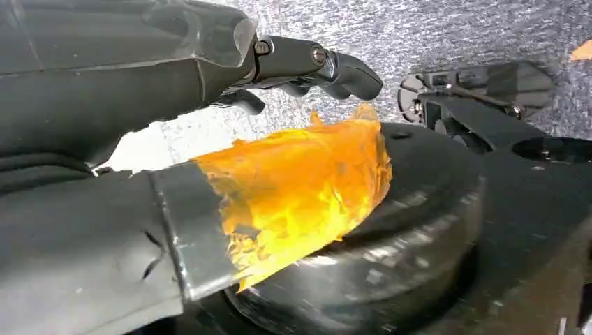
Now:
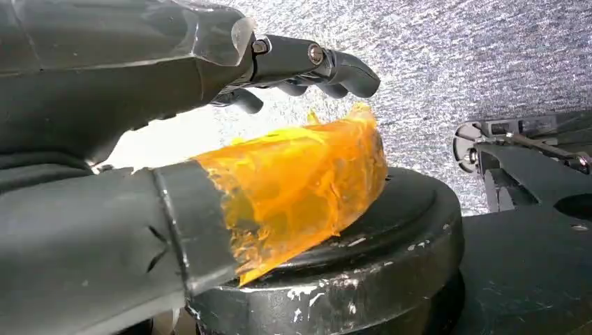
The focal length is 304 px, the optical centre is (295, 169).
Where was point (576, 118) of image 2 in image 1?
[503, 70]
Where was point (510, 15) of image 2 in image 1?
out of view
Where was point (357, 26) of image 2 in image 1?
out of view
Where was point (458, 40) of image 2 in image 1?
out of view
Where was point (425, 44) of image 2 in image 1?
out of view
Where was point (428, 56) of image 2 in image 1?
[374, 6]
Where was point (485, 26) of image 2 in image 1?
out of view
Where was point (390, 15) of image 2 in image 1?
out of view
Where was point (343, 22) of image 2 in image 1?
out of view
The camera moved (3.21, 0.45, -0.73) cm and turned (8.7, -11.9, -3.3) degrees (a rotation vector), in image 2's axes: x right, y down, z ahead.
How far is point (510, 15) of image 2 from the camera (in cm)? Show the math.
Match in image 1: out of view, so can't triangulate
Estimated depth ≈ 46.6 cm
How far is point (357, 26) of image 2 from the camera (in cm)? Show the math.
Match in image 1: out of view, so can't triangulate
Estimated depth ≈ 67.6 cm
